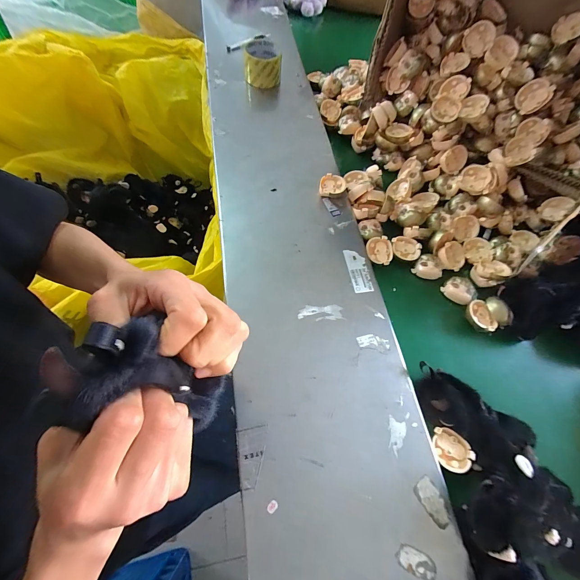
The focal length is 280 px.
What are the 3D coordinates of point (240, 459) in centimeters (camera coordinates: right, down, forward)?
(-5.9, 20.1, 33.9)

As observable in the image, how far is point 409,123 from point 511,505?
0.61 metres

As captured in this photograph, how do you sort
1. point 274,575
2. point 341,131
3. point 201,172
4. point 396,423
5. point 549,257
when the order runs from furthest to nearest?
point 201,172 > point 341,131 > point 549,257 > point 396,423 > point 274,575

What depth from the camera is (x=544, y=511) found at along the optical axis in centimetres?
30.5

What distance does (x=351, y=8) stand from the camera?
0.89 meters

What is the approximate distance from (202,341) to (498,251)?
0.54 m

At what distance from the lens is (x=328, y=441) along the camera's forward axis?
357mm

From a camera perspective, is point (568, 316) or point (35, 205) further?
point (568, 316)

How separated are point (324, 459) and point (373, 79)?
0.70 m

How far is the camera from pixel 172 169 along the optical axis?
90.7 cm

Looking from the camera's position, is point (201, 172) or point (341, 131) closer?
point (341, 131)

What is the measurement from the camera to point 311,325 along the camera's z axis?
16.50 inches

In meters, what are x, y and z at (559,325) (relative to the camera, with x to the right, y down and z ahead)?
(0.402, 0.053, 0.436)

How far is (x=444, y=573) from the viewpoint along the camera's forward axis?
12.37 inches

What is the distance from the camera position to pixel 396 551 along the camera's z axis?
0.32 metres

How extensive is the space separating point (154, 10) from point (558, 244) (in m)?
1.24

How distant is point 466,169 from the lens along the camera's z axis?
1.748ft

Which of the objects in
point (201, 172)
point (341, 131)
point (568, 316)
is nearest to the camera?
point (568, 316)

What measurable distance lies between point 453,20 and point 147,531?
3.296 feet

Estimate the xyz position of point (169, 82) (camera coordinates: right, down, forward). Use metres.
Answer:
(-0.333, -0.569, 0.767)

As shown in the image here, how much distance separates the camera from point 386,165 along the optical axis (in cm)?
59.9

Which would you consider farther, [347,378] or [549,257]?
[549,257]

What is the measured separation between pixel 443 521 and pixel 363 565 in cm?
10.4
